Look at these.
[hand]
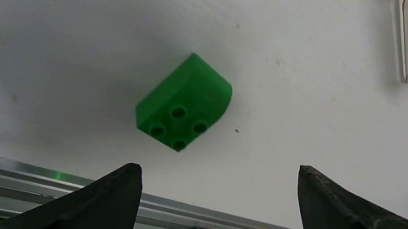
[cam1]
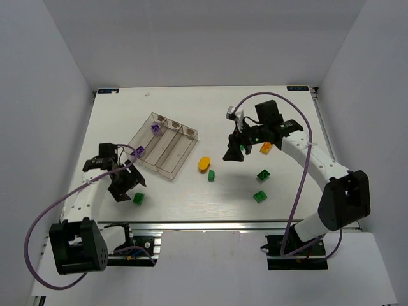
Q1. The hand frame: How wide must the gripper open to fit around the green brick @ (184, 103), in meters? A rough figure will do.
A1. 0.05 m

